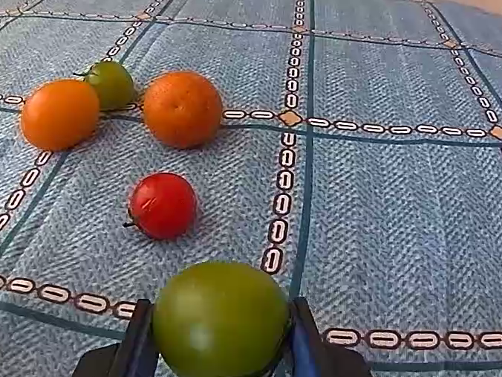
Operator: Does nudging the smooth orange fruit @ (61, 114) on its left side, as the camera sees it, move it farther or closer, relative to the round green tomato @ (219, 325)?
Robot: closer
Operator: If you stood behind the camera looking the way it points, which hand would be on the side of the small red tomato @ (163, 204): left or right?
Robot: left
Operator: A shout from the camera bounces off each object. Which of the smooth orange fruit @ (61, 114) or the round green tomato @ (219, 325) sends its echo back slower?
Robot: the smooth orange fruit
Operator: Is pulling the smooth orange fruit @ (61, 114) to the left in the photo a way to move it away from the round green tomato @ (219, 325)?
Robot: yes
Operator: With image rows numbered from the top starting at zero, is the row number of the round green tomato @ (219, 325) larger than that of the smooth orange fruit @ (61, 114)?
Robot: yes
